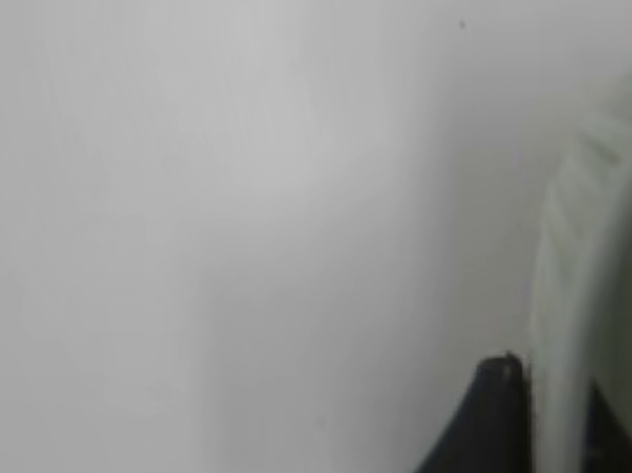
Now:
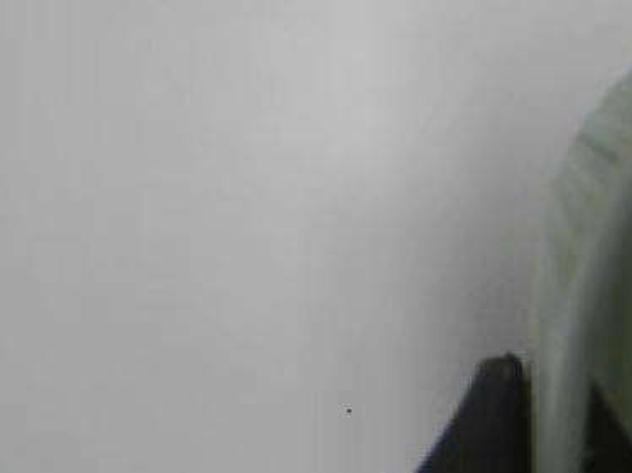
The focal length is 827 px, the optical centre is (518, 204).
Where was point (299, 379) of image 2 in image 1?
out of view
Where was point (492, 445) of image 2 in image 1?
on the gripper
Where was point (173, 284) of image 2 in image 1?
out of view
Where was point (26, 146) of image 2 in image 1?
out of view
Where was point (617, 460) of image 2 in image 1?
on the gripper
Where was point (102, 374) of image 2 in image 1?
out of view
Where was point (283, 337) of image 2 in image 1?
out of view
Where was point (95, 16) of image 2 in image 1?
out of view
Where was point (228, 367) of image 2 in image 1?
out of view
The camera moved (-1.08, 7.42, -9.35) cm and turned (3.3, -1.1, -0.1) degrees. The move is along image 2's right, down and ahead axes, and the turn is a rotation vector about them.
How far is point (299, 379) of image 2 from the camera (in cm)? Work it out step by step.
Same point in image 1: out of view, so can't triangulate
Estimated depth ≈ 28.9 cm
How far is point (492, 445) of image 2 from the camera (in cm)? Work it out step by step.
Same point in image 1: it moves with the camera, so can't triangulate
Estimated depth ≈ 9.2 cm
